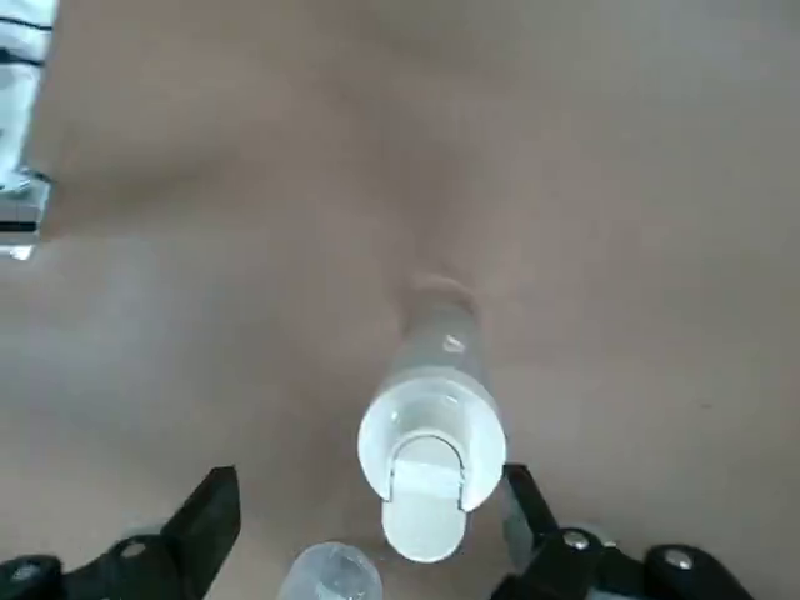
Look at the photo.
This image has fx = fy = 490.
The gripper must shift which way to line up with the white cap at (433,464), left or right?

Right.

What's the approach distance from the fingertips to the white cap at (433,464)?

The white cap at (433,464) is 8mm ahead.

